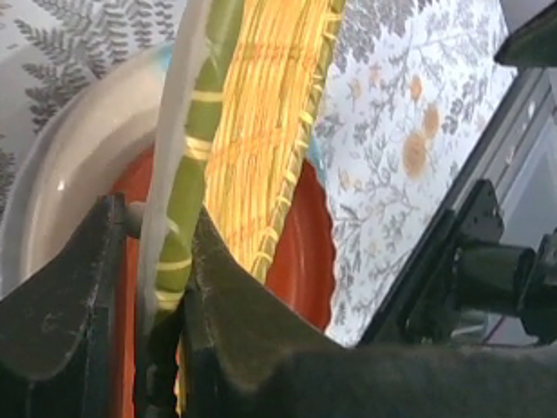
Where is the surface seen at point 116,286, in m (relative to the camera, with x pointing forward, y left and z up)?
(0.102, 0.023, -0.011)

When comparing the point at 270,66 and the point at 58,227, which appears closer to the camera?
the point at 270,66

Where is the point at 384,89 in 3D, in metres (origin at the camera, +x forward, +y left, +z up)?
(0.573, -0.082, 0.095)

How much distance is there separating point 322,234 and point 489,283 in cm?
28.9

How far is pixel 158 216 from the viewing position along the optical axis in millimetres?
105

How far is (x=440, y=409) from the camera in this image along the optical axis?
3.5 cm

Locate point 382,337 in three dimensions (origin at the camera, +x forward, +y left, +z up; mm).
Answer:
(590, -79, -99)

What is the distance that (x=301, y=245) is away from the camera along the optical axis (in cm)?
40.6

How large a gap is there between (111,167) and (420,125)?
1.236 ft

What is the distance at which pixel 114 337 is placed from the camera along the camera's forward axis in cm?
9.6

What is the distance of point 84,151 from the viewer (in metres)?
0.290

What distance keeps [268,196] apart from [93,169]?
0.331 feet

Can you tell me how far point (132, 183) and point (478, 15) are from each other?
0.506 m

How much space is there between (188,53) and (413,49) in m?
0.534

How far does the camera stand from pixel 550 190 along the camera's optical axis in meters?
0.884

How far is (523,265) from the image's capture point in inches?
25.14

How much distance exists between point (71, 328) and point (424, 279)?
574mm

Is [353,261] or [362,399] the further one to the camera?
[353,261]

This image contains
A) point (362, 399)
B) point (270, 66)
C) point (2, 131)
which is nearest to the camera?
point (362, 399)

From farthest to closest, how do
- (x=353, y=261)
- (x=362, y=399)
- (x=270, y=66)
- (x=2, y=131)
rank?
(x=353, y=261) → (x=2, y=131) → (x=270, y=66) → (x=362, y=399)

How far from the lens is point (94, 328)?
8.2 cm

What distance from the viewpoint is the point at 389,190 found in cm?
59.2

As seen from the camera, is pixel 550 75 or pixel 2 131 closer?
pixel 2 131
